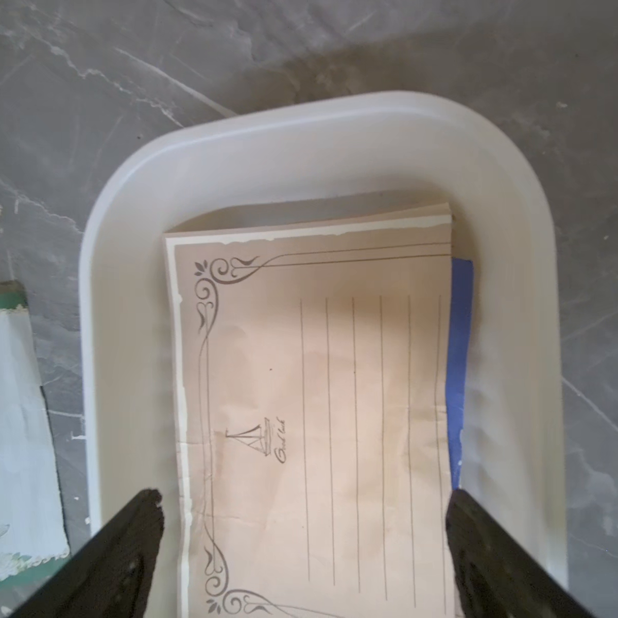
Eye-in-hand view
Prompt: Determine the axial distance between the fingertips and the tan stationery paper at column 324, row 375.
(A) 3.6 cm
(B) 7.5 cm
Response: B

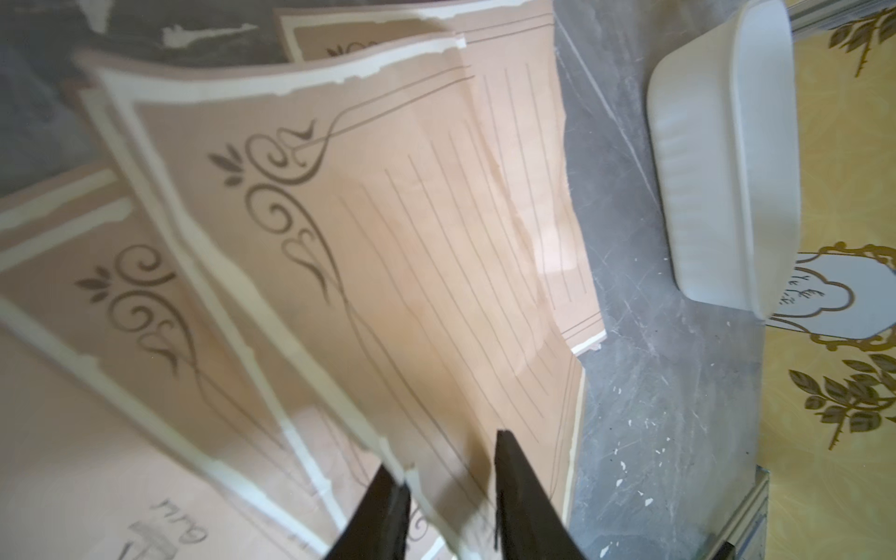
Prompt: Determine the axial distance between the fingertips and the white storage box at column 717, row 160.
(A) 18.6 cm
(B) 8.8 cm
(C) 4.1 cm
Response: A

